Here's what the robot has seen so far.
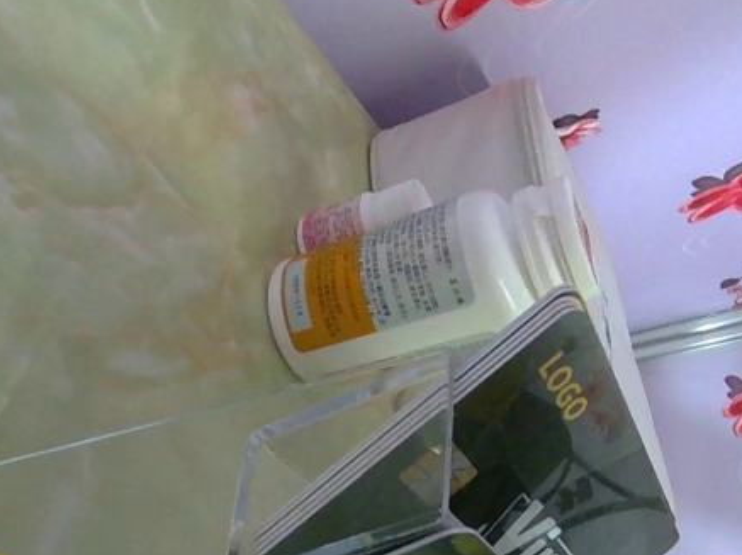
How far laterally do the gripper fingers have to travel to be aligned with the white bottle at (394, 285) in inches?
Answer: 0.5 inches to the right
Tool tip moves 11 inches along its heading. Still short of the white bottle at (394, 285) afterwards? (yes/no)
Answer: No
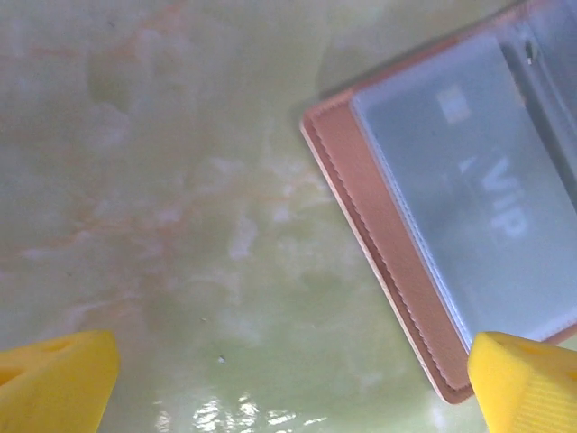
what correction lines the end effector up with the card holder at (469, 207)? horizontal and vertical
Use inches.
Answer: 2.3 inches to the right / 0.7 inches up
